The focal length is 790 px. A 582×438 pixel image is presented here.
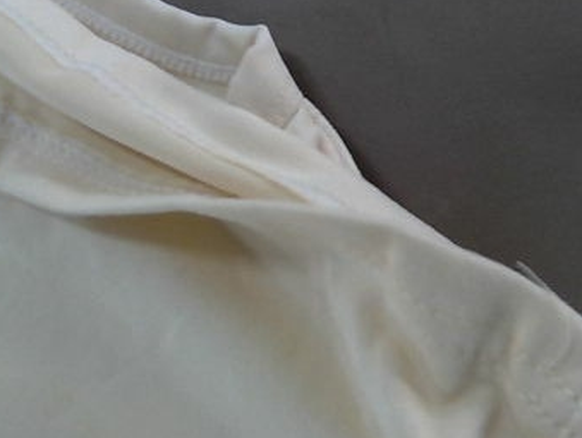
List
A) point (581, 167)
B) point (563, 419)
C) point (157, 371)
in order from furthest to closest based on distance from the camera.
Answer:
1. point (157, 371)
2. point (581, 167)
3. point (563, 419)

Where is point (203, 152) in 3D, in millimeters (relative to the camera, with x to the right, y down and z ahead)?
(-21, -16, 194)

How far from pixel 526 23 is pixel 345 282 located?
79 millimetres

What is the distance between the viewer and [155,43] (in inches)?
8.34

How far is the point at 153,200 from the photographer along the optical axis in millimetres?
202

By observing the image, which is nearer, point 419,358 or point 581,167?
point 419,358

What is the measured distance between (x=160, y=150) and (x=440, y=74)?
7.3cm

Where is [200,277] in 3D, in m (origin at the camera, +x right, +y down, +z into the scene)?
(-0.023, 0.015, 0.205)

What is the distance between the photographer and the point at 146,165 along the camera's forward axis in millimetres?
202

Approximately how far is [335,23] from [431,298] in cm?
7.8

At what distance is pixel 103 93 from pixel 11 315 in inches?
2.83

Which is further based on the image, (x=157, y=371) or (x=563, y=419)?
(x=157, y=371)

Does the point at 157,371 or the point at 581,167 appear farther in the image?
the point at 157,371

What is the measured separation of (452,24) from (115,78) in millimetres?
86

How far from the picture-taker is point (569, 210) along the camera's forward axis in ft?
0.64

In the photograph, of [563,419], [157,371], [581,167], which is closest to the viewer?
[563,419]

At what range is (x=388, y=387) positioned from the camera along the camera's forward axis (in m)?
0.17

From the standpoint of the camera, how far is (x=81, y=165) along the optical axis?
0.683ft

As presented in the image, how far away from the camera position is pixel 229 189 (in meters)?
0.19

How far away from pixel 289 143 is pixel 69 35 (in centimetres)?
6.5

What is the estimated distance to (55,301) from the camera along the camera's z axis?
8.84 inches

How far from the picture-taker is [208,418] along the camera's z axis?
210 mm

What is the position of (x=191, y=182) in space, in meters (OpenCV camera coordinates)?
(-0.024, -0.009, 0.198)
